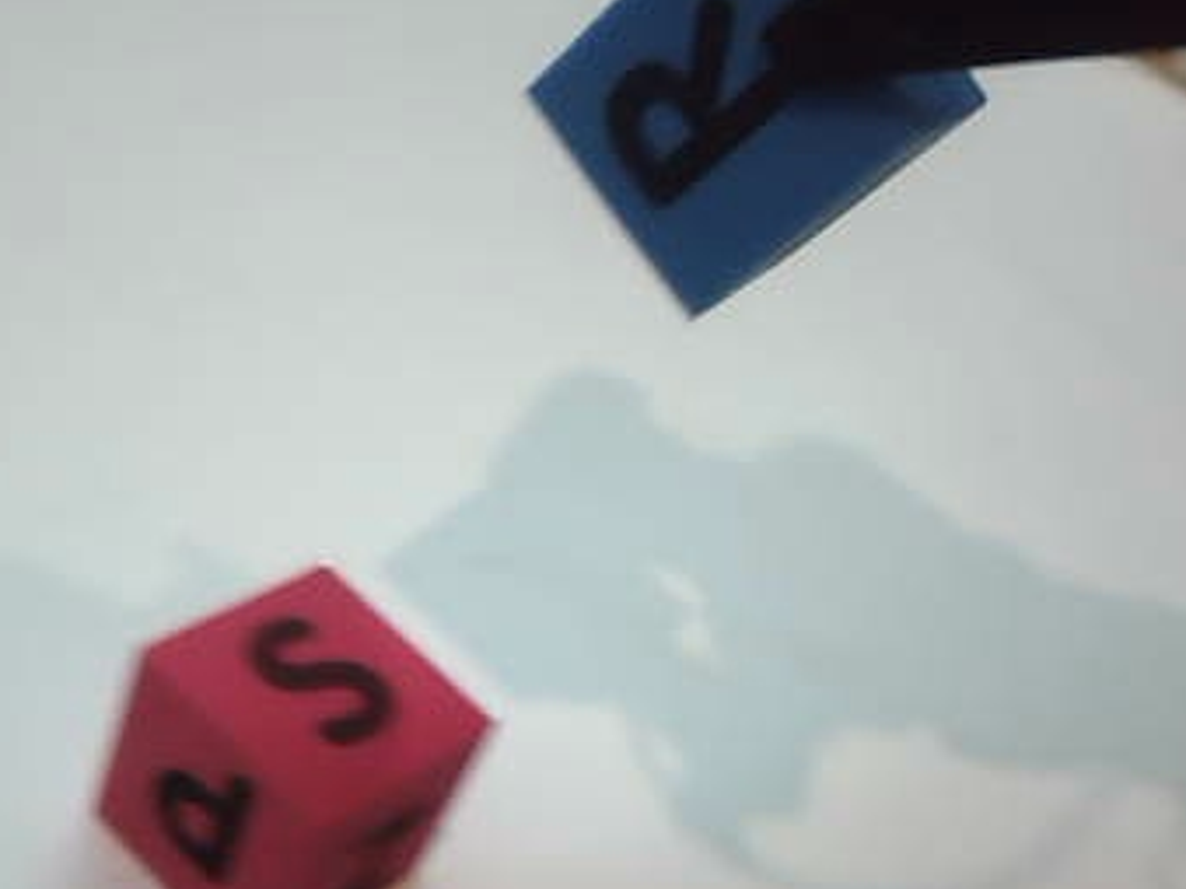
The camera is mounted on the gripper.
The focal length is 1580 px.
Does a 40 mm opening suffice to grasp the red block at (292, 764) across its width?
nope
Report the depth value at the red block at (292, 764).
0.30 m
